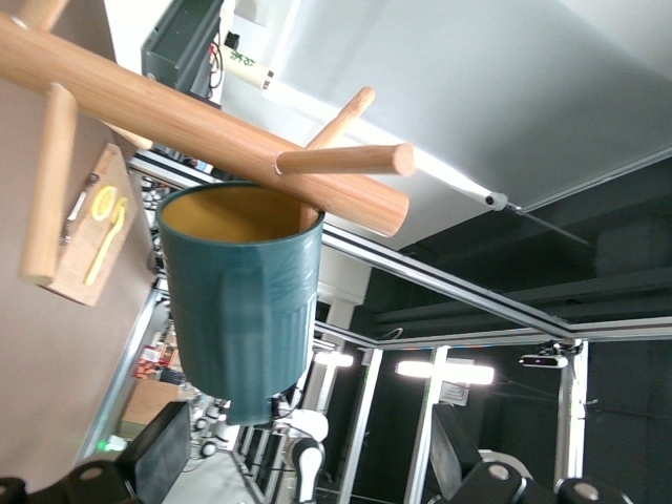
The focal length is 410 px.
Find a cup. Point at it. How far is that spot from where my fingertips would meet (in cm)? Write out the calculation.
Where the fingertips would meet: pixel (313, 410), depth ≈ 16.4 cm
Cup: pixel (238, 300), depth ≈ 17.1 cm
Ahead = object depth − fingertip depth = 17.1 − 16.4 = 0.7 cm
Right of the fingertips ≈ -3.2 cm
Down from the fingertips ≈ -4.4 cm
Total distance = √(ahead² + right² + down²) = √(0.7² + (-3.2)² + (-4.4)²) = 5.5 cm
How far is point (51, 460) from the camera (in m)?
1.17
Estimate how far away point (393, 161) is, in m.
0.12
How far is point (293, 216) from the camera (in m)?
0.21
